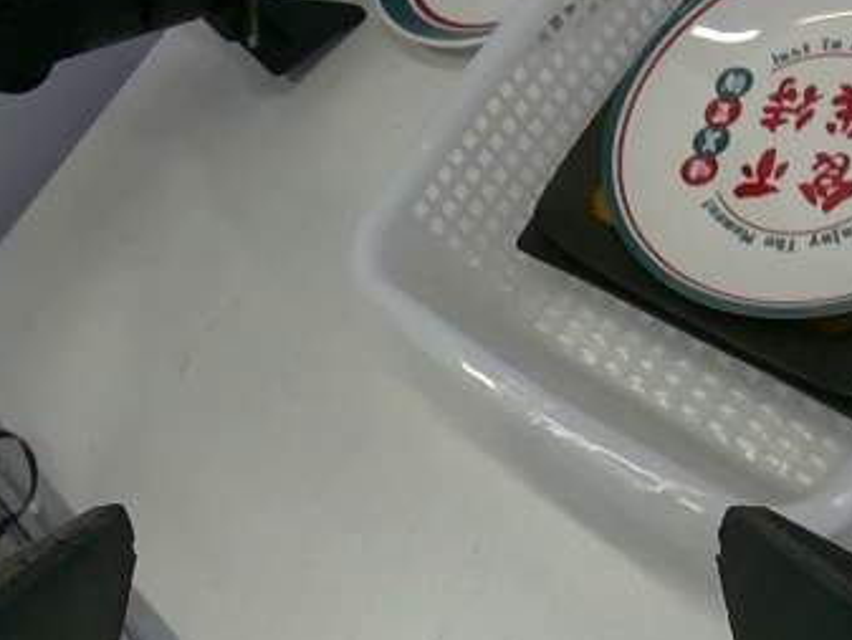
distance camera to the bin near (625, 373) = 48.6 centimeters
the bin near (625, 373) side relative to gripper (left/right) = right
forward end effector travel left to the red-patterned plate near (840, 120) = 29.7 centimeters
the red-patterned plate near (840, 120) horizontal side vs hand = right
